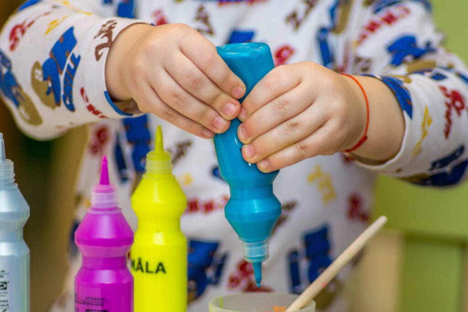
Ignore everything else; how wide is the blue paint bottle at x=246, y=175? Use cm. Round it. ~4 cm.
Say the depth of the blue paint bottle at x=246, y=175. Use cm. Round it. ~65 cm.
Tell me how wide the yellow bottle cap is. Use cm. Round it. ~2 cm.
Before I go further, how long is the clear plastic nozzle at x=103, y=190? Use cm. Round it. ~4 cm.
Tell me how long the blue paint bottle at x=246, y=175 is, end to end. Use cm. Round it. ~18 cm.
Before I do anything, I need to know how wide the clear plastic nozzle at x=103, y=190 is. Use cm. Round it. ~2 cm.
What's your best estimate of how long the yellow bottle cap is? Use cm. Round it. ~4 cm.
